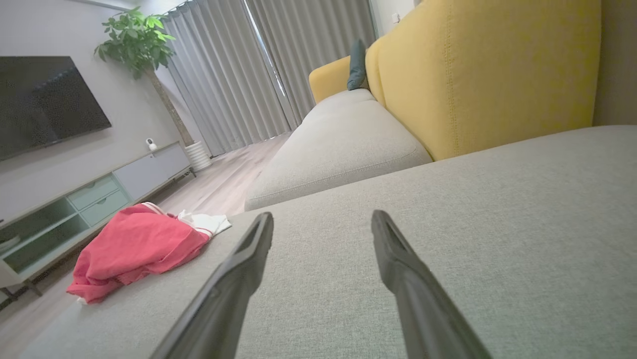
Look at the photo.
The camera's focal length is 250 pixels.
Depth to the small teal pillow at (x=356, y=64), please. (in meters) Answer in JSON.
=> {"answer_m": 2.22}
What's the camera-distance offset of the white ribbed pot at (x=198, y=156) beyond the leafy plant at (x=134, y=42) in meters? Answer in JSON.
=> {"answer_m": 0.76}
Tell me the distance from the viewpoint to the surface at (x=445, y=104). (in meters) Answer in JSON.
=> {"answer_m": 0.52}
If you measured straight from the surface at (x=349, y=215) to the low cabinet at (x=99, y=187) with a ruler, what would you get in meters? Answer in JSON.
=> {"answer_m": 2.52}
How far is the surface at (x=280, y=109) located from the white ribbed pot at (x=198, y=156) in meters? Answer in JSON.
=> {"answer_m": 1.39}
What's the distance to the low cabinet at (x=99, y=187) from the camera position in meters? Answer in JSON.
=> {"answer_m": 2.01}
